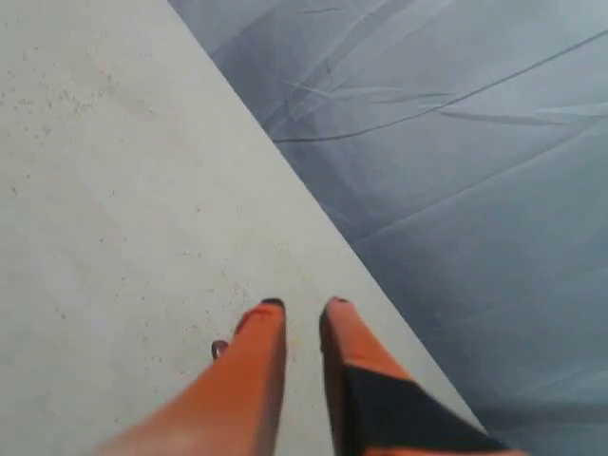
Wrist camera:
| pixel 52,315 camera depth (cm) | 25.3 |
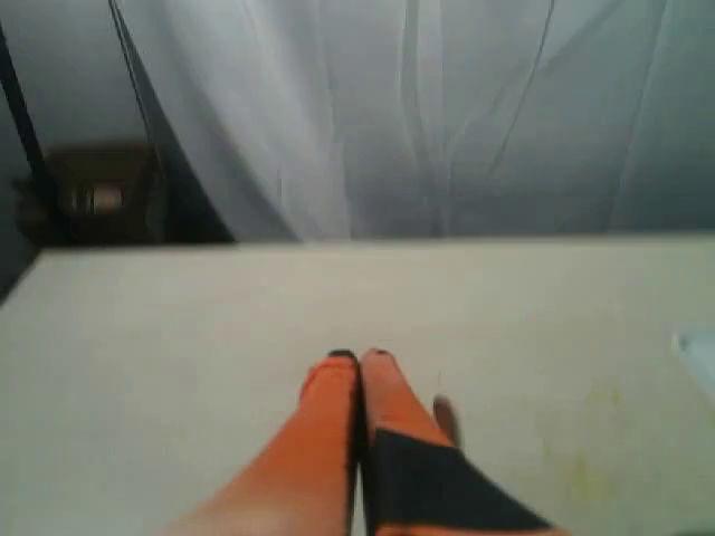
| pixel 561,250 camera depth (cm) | 68.4 |
